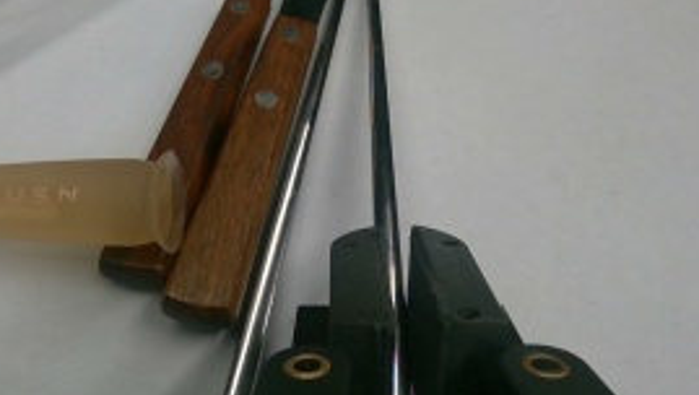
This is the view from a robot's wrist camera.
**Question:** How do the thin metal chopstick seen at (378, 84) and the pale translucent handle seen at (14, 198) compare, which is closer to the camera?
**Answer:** the pale translucent handle

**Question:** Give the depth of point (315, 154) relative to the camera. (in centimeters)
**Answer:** 15.8 cm

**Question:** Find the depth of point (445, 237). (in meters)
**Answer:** 0.098 m

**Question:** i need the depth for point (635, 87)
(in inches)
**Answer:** 7.7 in

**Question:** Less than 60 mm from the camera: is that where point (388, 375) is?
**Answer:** no

